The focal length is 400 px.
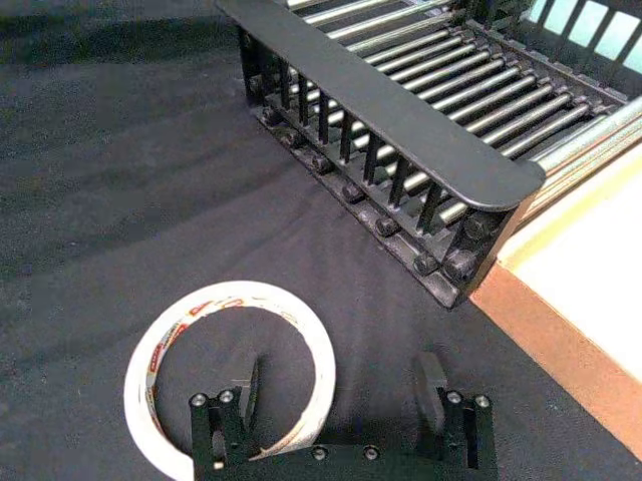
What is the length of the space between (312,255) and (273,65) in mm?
135

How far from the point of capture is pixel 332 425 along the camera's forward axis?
0.17 m

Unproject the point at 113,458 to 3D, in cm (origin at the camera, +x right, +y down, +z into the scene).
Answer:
(-8.5, 8.7, 15.9)

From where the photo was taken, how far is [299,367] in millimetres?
182

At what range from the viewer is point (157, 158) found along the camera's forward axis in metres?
0.27

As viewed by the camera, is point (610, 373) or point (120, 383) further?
point (120, 383)

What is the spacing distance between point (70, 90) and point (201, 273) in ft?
0.76

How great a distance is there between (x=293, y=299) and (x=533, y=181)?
0.11 meters

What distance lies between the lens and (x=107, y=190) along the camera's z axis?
0.25m

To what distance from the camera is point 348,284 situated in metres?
0.21

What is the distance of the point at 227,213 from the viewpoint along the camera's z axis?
0.24m

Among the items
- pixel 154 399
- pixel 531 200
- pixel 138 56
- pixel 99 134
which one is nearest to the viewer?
pixel 531 200

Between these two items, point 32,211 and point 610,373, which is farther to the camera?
point 32,211

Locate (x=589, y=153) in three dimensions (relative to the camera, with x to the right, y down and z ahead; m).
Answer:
(0.120, -0.042, 0.176)

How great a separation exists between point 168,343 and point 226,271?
4.8 centimetres

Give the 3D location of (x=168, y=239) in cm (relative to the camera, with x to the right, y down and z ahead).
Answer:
(-9.0, -0.4, 22.8)

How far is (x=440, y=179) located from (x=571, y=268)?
128mm

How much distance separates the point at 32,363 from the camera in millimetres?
184

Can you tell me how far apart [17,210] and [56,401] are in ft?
0.44

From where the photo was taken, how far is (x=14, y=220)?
0.778 ft

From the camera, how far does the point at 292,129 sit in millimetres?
272

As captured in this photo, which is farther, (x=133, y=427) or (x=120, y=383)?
(x=120, y=383)

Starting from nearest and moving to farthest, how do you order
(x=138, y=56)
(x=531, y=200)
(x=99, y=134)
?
(x=531, y=200)
(x=99, y=134)
(x=138, y=56)
